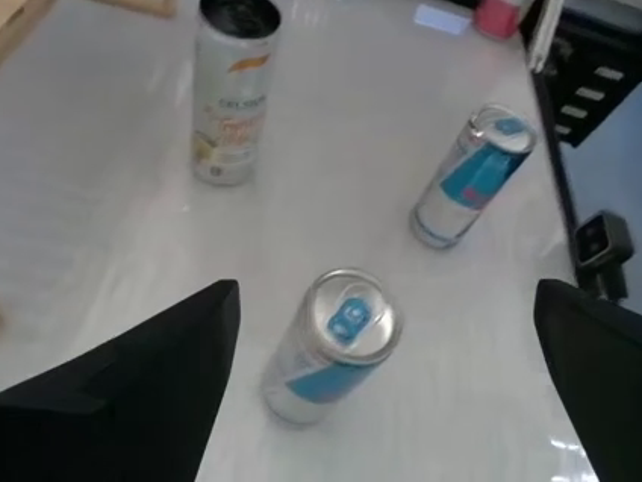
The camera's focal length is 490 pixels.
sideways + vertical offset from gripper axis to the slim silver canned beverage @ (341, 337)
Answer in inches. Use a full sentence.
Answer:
To line the gripper up with the slim silver canned beverage @ (341, 337) in its own frame, it should move 0.3 inches to the left and 3.1 inches down.
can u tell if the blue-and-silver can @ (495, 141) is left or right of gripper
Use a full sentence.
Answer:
The blue-and-silver can @ (495, 141) is positioned to the gripper's right.
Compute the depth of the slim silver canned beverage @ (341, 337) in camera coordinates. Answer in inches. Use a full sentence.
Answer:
By my estimate, the slim silver canned beverage @ (341, 337) is 9.1 inches from the camera.
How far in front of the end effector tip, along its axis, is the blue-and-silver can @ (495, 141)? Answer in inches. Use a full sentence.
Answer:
In the pointing direction, the distance still to close between the jaws and the blue-and-silver can @ (495, 141) is 9.9 inches.
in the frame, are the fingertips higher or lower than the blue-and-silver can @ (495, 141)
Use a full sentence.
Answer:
In the frame, the fingertips appear lower than the blue-and-silver can @ (495, 141).
